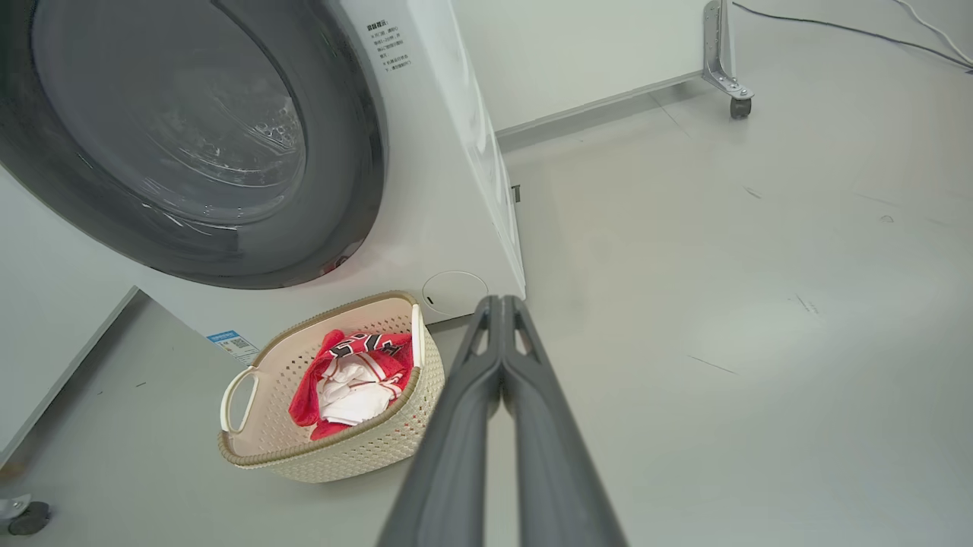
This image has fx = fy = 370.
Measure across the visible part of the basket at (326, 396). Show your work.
Actual size ~ 24.7 cm
Edges: (301, 324), (355, 475)
Size in pixels = sqrt((355 - 301)**2 + (475 - 324)**2) = 160 px
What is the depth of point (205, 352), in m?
0.909
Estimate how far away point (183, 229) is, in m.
0.518
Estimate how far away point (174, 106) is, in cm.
44.3
